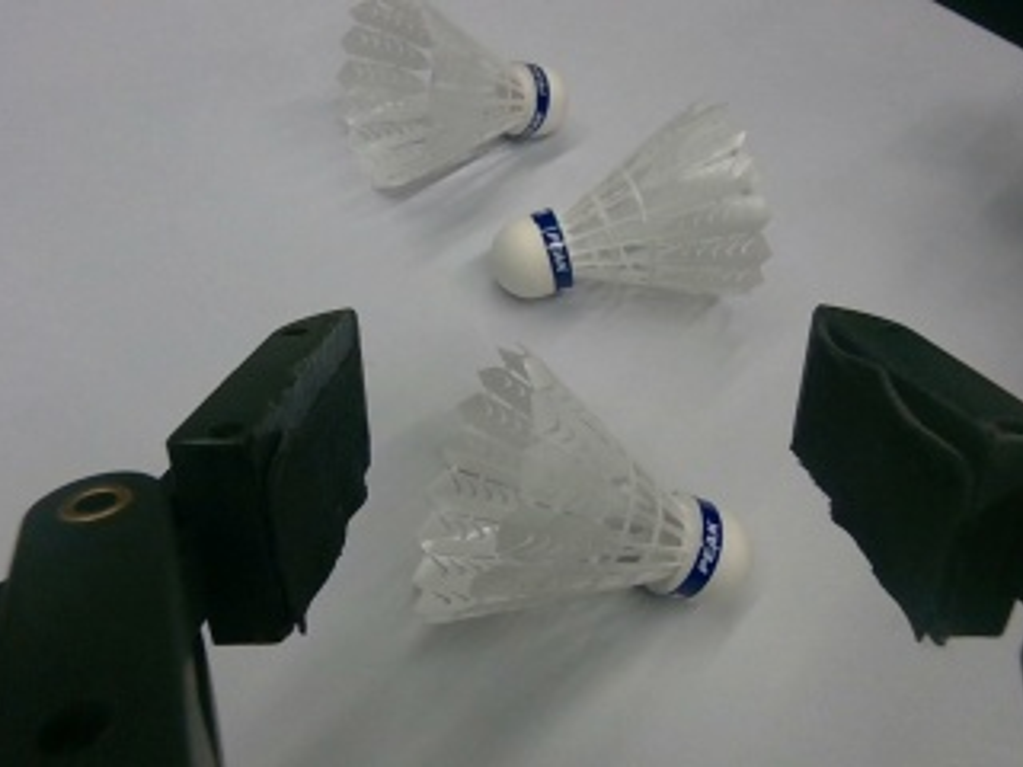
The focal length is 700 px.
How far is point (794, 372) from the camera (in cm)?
23.5
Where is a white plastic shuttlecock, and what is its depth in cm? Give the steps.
Location: (439, 97)
Edge pixels: (343, 94), (564, 94)
Apparent size = 564 − 343 = 221 px
True size ≈ 8.1 cm
Distance from the camera = focal length × true size ÷ apparent size = 700 × 8.1 ÷ 221 = 25.7 cm
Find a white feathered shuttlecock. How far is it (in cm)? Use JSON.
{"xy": [663, 231], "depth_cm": 20.8}
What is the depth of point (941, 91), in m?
0.36
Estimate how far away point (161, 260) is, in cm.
21.2
